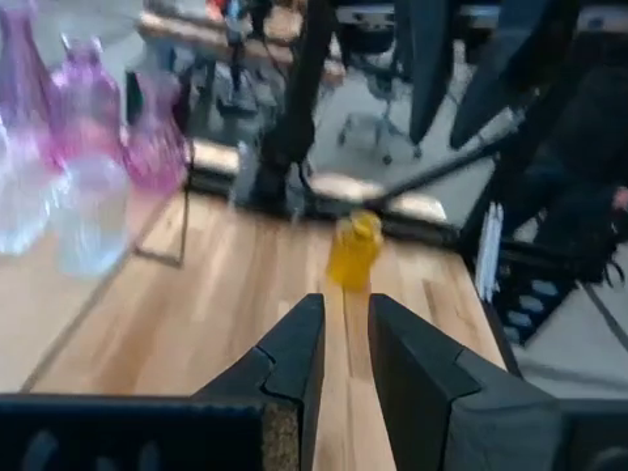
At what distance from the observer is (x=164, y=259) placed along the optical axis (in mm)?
569

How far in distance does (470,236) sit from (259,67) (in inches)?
44.71

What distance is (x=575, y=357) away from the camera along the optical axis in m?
2.02

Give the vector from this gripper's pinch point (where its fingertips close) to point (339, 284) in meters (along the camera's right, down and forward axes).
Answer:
(0.027, 0.052, 0.509)

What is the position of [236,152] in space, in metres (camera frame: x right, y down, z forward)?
(-0.157, -0.167, 0.853)

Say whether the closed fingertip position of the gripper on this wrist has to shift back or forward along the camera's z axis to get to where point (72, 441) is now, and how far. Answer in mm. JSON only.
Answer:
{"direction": "back", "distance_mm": 75}

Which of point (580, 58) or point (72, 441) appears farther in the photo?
point (580, 58)

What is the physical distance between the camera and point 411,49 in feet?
0.75

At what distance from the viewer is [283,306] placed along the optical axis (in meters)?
0.56

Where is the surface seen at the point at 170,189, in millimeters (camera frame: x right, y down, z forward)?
(-149, -48, 440)

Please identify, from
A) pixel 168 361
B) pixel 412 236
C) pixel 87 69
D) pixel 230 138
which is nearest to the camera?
pixel 87 69

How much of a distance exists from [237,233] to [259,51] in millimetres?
1132

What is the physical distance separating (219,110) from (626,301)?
2.81 meters

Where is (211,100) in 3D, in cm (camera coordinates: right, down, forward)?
(-68.1, -89.5, 280.1)

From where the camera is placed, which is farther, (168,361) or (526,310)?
(526,310)

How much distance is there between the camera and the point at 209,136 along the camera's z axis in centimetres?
245.9

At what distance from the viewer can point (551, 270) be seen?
30.29 inches

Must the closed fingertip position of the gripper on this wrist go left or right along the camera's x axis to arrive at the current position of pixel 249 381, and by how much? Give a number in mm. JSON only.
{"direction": "left", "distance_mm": 19}

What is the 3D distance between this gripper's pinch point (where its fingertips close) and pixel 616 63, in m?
0.21

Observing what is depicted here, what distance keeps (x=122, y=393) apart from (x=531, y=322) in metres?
0.75

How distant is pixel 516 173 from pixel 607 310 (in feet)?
7.51

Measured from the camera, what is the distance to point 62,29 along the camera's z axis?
3585mm

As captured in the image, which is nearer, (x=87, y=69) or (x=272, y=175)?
(x=87, y=69)

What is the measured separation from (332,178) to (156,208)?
0.50m

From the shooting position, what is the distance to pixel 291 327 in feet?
0.27

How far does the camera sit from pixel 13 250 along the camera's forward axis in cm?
31.9

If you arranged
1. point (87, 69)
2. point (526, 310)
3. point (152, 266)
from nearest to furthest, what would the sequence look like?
point (87, 69) → point (152, 266) → point (526, 310)
